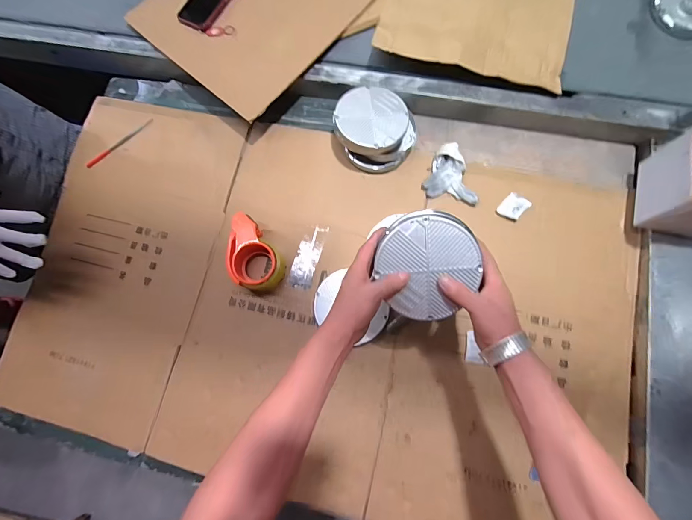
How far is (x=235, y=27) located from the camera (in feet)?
2.35

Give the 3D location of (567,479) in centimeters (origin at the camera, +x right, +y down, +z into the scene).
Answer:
(21.7, 21.5, 33.3)

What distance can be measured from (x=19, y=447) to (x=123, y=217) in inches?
44.26

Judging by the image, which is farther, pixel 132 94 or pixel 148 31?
pixel 132 94

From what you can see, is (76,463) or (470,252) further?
(76,463)

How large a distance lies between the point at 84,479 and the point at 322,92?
4.775ft

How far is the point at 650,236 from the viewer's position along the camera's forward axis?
0.61 m

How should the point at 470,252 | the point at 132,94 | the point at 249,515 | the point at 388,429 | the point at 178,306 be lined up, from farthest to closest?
the point at 132,94
the point at 178,306
the point at 388,429
the point at 470,252
the point at 249,515

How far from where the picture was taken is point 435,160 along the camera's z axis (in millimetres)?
677

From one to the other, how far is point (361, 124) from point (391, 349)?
41.6cm

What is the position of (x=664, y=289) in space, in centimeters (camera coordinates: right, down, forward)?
(54.9, 5.0, 58.5)

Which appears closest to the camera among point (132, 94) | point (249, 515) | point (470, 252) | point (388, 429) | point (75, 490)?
point (249, 515)

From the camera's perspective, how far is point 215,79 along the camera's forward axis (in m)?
0.69

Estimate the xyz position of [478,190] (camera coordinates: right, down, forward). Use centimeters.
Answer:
(26.1, -13.8, 67.0)

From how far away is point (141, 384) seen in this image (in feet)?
2.02

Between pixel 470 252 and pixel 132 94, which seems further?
pixel 132 94

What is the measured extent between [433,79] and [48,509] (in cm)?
171.5

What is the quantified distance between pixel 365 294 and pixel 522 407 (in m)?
0.21

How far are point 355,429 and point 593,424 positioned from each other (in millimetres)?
406

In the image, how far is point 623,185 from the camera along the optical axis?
64.4 cm

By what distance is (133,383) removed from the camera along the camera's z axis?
61.8 centimetres

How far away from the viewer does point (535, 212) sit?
657 mm

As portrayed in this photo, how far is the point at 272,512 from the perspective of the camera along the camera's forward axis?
338mm
